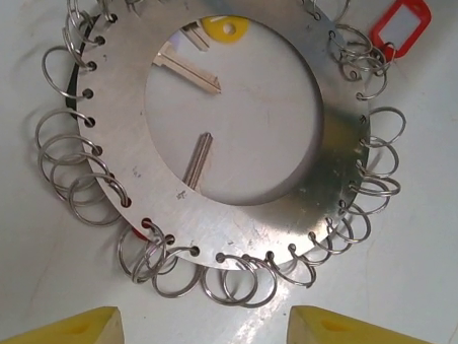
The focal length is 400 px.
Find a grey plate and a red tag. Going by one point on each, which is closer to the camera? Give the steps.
Grey plate: at (220, 228), depth ~ 17.1 cm
Red tag: at (402, 25), depth ~ 21.6 cm
Depths: 17.1 < 21.6
Answer: grey plate
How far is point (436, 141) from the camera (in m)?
0.216
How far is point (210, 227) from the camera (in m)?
0.169
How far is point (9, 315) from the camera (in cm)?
14.9
